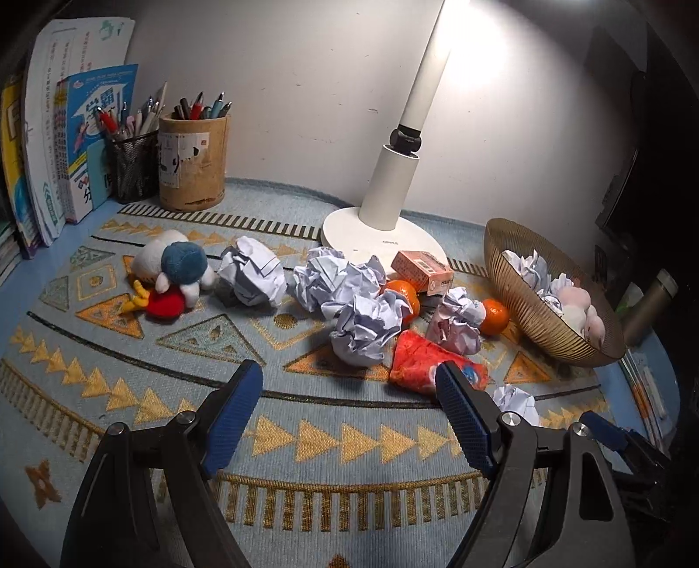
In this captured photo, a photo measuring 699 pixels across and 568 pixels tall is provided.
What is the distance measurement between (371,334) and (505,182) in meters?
0.367

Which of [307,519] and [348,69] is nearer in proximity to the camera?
[307,519]

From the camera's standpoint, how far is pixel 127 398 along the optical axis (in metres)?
0.123

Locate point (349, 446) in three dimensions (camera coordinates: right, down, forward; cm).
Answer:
(0.2, 9.7, 14.9)

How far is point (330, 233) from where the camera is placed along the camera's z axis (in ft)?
0.953

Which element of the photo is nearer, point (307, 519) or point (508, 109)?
point (307, 519)

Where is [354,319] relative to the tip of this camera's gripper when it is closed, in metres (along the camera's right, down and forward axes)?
(0.005, -0.018, 0.036)

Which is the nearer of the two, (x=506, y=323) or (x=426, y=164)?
(x=506, y=323)

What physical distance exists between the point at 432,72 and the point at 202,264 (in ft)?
0.958

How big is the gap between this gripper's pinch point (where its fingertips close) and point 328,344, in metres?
0.074

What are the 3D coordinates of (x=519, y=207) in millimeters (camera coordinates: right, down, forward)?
(300, -146, 381)

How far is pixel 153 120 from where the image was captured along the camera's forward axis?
23.9 cm

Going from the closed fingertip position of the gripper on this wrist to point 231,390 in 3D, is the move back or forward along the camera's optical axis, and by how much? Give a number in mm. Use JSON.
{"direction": "back", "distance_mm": 45}

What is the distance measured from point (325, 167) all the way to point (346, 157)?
0.034 meters

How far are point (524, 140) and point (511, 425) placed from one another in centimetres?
42.9

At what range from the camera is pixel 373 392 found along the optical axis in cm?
18.2

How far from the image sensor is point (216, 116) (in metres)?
0.238

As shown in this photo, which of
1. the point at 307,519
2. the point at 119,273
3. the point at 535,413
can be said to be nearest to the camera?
the point at 307,519

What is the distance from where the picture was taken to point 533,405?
16.0 centimetres

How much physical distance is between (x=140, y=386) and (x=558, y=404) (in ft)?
1.246

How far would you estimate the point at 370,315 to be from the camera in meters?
0.165

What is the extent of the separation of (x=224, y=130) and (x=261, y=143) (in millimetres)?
73

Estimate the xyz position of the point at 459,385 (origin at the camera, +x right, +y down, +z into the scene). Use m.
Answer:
(0.043, 0.036, 0.092)

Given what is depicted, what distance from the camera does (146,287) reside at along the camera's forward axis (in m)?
0.184

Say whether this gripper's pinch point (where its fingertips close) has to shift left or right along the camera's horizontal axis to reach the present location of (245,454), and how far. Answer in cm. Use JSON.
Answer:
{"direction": "left", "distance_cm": 5.9}

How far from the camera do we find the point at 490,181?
1.165ft

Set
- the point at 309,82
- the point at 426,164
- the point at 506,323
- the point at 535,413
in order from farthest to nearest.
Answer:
the point at 426,164, the point at 309,82, the point at 506,323, the point at 535,413
